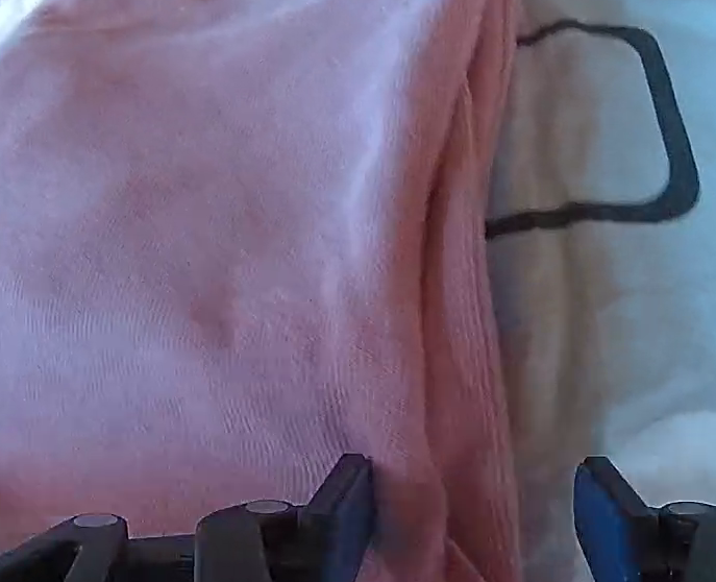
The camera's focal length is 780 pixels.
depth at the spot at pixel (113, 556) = 8.3 centimetres
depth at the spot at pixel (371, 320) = 15.5 centimetres
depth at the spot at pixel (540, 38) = 28.6 centimetres
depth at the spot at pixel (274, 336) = 16.2 centimetres
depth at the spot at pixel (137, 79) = 24.7 centimetres
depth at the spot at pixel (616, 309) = 19.8 centimetres
